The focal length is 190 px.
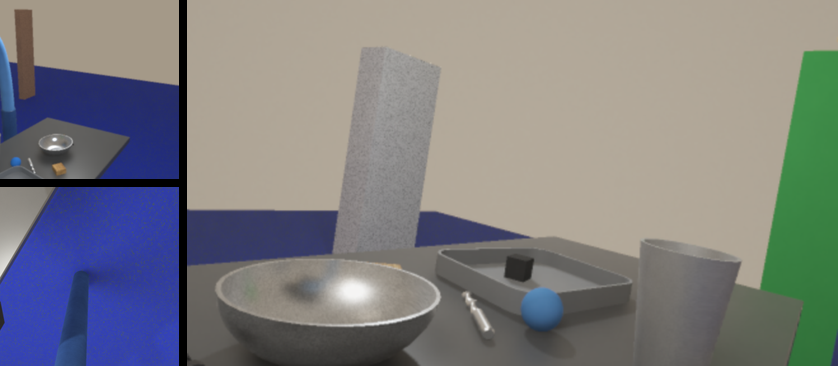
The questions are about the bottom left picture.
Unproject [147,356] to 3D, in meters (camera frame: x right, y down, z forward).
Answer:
(0.398, 0.553, 1.329)

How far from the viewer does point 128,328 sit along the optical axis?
4.037 feet

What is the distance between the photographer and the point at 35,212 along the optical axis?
244 millimetres

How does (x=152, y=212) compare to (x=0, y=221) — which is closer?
(x=0, y=221)

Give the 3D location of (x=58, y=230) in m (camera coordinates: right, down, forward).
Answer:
(-0.164, -0.239, 0.975)

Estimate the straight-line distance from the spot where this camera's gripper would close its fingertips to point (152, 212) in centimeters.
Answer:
95.4

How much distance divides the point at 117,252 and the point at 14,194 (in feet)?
2.707

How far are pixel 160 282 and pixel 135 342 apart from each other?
0.460m

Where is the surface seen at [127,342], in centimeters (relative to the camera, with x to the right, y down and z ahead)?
(25.0, 44.0, 128.0)

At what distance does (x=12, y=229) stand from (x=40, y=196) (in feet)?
0.196

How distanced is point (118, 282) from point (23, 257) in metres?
0.557

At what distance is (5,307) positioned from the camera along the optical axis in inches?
46.41

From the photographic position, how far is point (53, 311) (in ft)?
3.892

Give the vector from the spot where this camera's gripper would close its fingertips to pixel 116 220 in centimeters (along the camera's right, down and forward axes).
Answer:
(12.8, -30.0, 85.9)

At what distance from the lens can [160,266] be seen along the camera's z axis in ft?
3.454

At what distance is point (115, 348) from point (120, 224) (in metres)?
0.830

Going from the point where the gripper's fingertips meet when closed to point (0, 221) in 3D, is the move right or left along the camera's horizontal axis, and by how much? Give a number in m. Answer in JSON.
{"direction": "left", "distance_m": 0.125}

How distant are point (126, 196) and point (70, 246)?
1.205ft

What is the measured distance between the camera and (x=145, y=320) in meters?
1.204

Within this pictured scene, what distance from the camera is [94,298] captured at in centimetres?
114.3

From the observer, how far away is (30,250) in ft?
3.351

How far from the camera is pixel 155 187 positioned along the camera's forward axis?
89.2 centimetres
